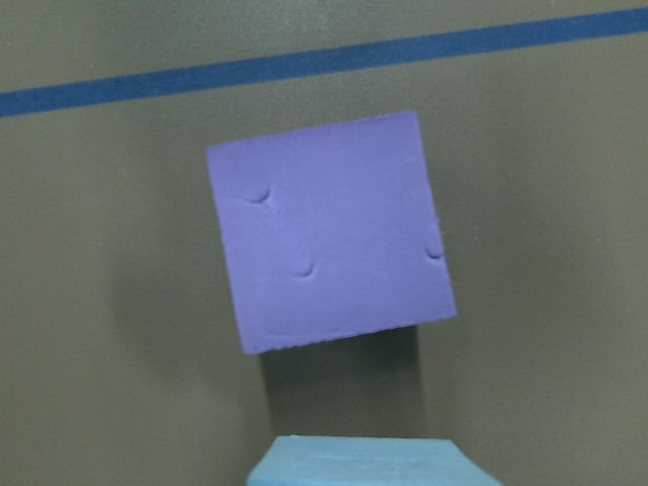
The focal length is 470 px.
Prompt: Say how far the surface at column 8, row 62 is from the surface at column 182, row 316. Answer in a sentence.
Response: The surface at column 8, row 62 and the surface at column 182, row 316 sit about 5 inches from each other.

Prompt: Say how far the surface at column 324, row 379 is from the surface at column 578, row 103. Answer in a sentence.
Response: The surface at column 324, row 379 and the surface at column 578, row 103 sit about 6 inches from each other.

Prompt: Say how far the surface at column 645, row 370 is from the surface at column 504, row 261. Answer in a sentence.
Response: The surface at column 645, row 370 and the surface at column 504, row 261 sit about 3 inches from each other.

Prompt: How far from the camera would you say the surface at column 645, row 370 is? Answer in a sentence.
Response: The surface at column 645, row 370 sits 8 inches from the camera.

Prompt: depth of the surface at column 504, row 261
Answer in a sentence.
Response: From where the picture was taken, the surface at column 504, row 261 is about 8 inches away.

Prompt: Depth of the surface at column 182, row 316 from the viewer? Answer in a sentence.
Response: The estimated depth of the surface at column 182, row 316 from the camera is 8 inches.

